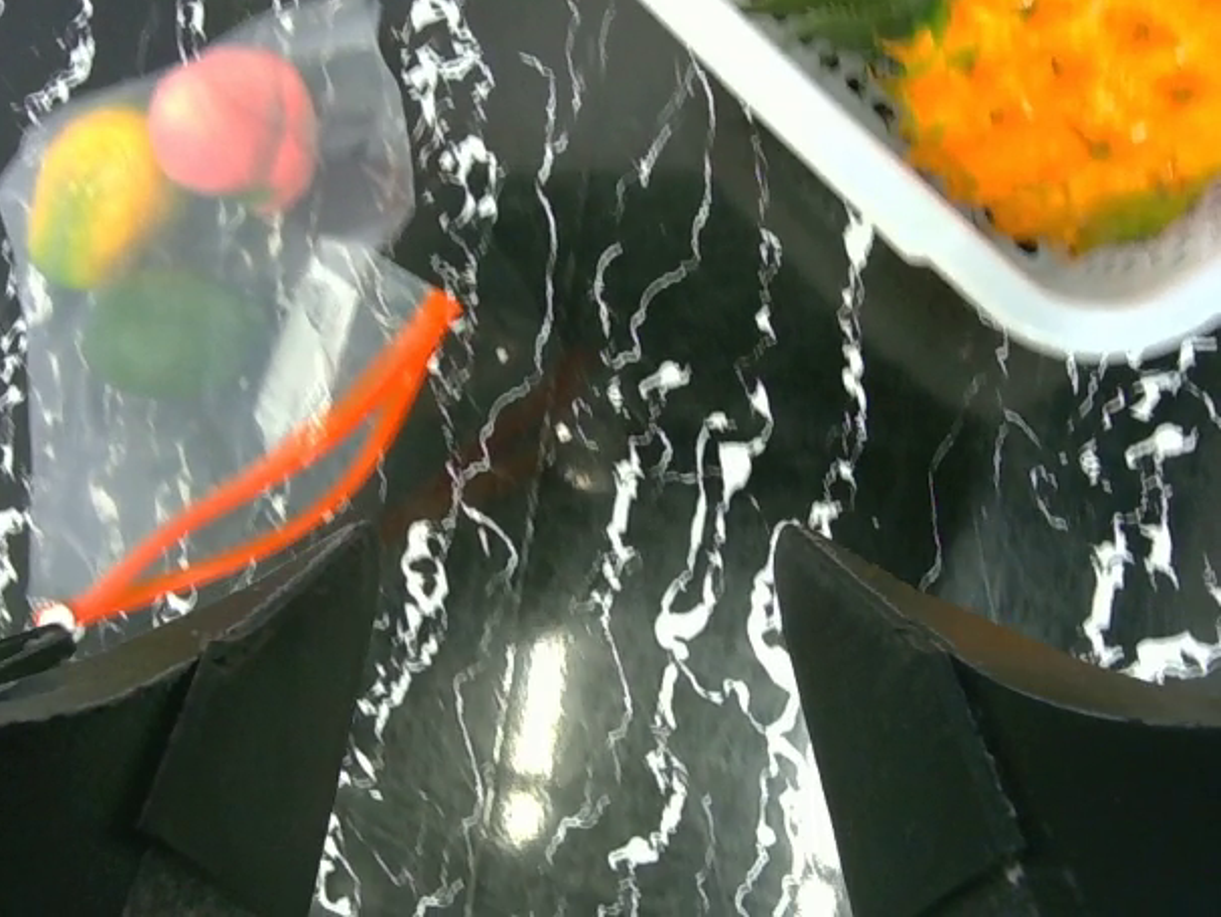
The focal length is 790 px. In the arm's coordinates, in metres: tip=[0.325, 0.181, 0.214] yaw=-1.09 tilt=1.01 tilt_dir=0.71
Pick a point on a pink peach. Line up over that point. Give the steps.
Pink peach: pixel (234, 115)
Going straight down, the gripper lands at: (743, 529)
Gap right in the picture ≈ -0.215 m
Gap up in the picture ≈ 0.190 m
Picture right, in the arm's axes = (cos(yaw), sin(yaw)) = (cos(-1.09), sin(-1.09)) = (0.462, -0.887)
Picture up, in the arm's axes = (-sin(yaw), cos(yaw)) = (0.887, 0.462)
Move = gap right × picture right + gap up × picture up = -0.215 × (0.462, -0.887) + 0.190 × (0.887, 0.462) = (0.069, 0.278) m
Goal = tip + move = (0.325, 0.181) + (0.069, 0.278) = (0.394, 0.459) m
Distance to move = √(0.069² + 0.278²) = 0.286 m
Lined up before the move (within 0.02 m)? 0.286 ≥ 0.02, so no
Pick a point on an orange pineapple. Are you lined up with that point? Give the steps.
Orange pineapple: pixel (1056, 95)
Going straight down, the gripper lands at: (743, 529)
Gap right in the picture ≈ 0.107 m
Gap up in the picture ≈ 0.121 m
Picture right, in the arm's axes = (cos(yaw), sin(yaw)) = (cos(-1.09), sin(-1.09)) = (0.462, -0.887)
Picture up, in the arm's axes = (-sin(yaw), cos(yaw)) = (0.887, 0.462)
Move = gap right × picture right + gap up × picture up = 0.107 × (0.462, -0.887) + 0.121 × (0.887, 0.462) = (0.157, -0.039) m
Goal = tip + move = (0.325, 0.181) + (0.157, -0.039) = (0.482, 0.142) m
Distance to move = √(0.157² + (-0.039)²) = 0.162 m
Lined up (within 0.02 m)? 0.162 ≥ 0.02, so no
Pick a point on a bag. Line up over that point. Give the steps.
Bag: pixel (228, 343)
Going straight down, the gripper lands at: (743, 529)
Gap right in the picture ≈ -0.277 m
Gap up in the picture ≈ 0.103 m
Picture right, in the arm's axes = (cos(yaw), sin(yaw)) = (cos(-1.09), sin(-1.09)) = (0.462, -0.887)
Picture up, in the arm's axes = (-sin(yaw), cos(yaw)) = (0.887, 0.462)
Move = gap right × picture right + gap up × picture up = -0.277 × (0.462, -0.887) + 0.103 × (0.887, 0.462) = (-0.037, 0.293) m
Goal = tip + move = (0.325, 0.181) + (-0.037, 0.293) = (0.288, 0.474) m
Distance to move = √((-0.037)² + 0.293²) = 0.295 m
Lined up before the move (within 0.02 m)? 0.295 ≥ 0.02, so no
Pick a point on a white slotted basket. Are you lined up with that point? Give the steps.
White slotted basket: pixel (1129, 301)
Going straight down, the gripper lands at: (743, 529)
Gap right in the picture ≈ 0.121 m
Gap up in the picture ≈ 0.062 m
Picture right, in the arm's axes = (cos(yaw), sin(yaw)) = (cos(-1.09), sin(-1.09)) = (0.462, -0.887)
Picture up, in the arm's axes = (-sin(yaw), cos(yaw)) = (0.887, 0.462)
Move = gap right × picture right + gap up × picture up = 0.121 × (0.462, -0.887) + 0.062 × (0.887, 0.462) = (0.111, -0.079) m
Goal = tip + move = (0.325, 0.181) + (0.111, -0.079) = (0.436, 0.102) m
Distance to move = √(0.111² + (-0.079)²) = 0.136 m
Lined up (within 0.02 m)? 0.136 ≥ 0.02, so no
